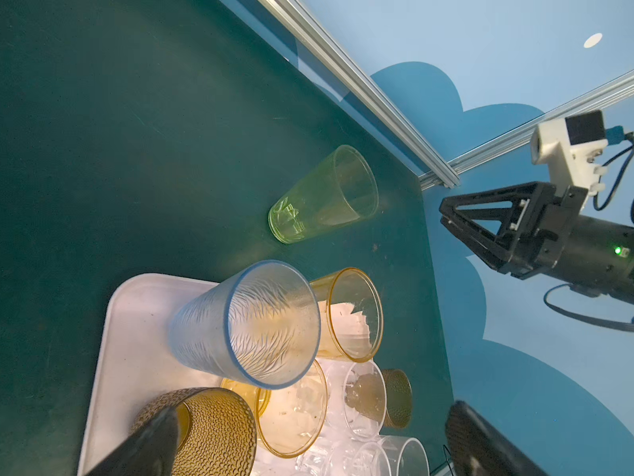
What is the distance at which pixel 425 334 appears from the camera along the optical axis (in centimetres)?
62.4

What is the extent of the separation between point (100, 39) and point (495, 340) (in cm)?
89.5

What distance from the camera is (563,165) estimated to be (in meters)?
0.252

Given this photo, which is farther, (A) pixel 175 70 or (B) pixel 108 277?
(A) pixel 175 70

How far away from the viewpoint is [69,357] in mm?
198

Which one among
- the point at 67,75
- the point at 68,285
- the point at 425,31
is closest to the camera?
the point at 68,285

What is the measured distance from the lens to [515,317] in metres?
0.657

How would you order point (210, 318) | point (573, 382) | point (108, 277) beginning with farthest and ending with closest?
point (573, 382) → point (108, 277) → point (210, 318)

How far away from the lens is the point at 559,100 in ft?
2.101

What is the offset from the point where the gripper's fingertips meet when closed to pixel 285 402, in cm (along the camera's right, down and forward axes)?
(-3.3, 10.9, 18.8)

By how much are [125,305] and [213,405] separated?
0.115 m

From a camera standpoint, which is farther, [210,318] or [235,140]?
[235,140]

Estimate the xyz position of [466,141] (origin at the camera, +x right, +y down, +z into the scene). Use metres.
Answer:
(0.408, -0.242, 0.755)

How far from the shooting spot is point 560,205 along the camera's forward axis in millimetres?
228

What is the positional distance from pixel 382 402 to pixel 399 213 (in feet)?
1.551

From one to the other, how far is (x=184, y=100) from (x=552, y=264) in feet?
1.363

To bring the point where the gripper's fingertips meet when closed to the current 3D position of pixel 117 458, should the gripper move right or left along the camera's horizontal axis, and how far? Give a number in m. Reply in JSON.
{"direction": "left", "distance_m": 0.048}

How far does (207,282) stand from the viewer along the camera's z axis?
28.5 cm

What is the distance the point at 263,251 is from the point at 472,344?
646mm

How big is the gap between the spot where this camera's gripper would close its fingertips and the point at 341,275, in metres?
0.158

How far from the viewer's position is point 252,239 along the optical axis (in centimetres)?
35.2

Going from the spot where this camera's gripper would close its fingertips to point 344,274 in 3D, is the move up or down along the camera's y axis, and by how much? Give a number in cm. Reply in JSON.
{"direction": "up", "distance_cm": 2.6}

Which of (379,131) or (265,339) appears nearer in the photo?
(265,339)

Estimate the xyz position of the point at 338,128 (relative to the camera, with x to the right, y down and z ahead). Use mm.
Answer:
(46, -215, 592)

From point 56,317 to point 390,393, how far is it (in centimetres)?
37.6

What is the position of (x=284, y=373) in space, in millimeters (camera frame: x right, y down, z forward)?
(-24, 94, 189)

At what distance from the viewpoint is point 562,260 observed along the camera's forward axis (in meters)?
0.228
